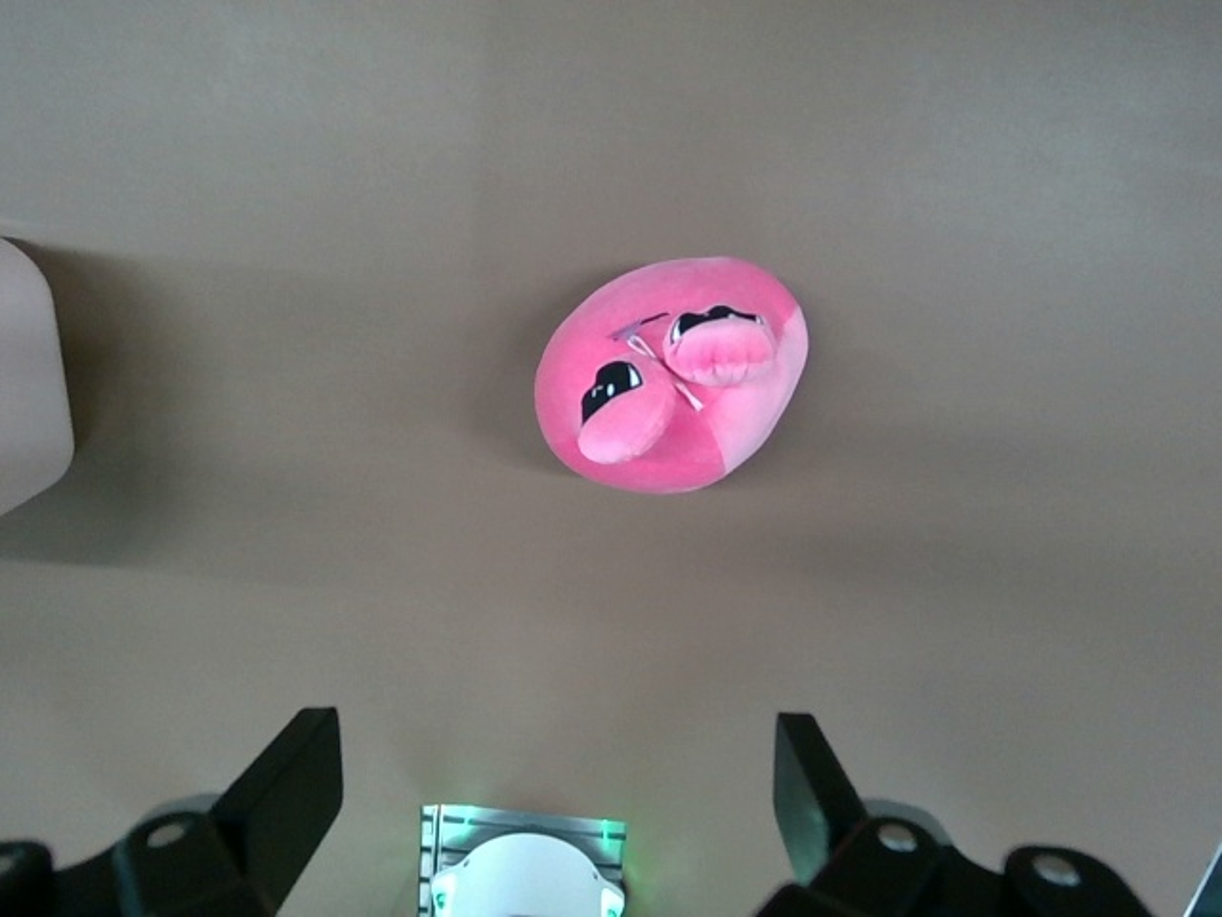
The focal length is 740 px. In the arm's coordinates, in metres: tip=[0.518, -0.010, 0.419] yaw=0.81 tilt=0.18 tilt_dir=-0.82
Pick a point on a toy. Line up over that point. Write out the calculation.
Toy: at (669, 373)
Where the gripper would land: (594, 446)
Error right in the picture ≈ 0.040 m
Error up in the picture ≈ 0.035 m
Picture right, in the arm's axes = (cos(yaw), sin(yaw)) = (cos(0.81), sin(0.81)) = (0.689, 0.724)
Picture up, in the arm's axes = (-sin(yaw), cos(yaw)) = (-0.724, 0.689)
Move = error right × picture right + error up × picture up = 0.040 × (0.689, 0.724) + 0.035 × (-0.724, 0.689) = (0.002, 0.053) m
Goal = tip + move = (0.518, -0.010) + (0.002, 0.053) = (0.520, 0.043) m
Length of the move = √(0.002² + 0.053²) = 0.053 m
Lined up before moving (within 0.02 m)? 0.053 ≥ 0.02, so no
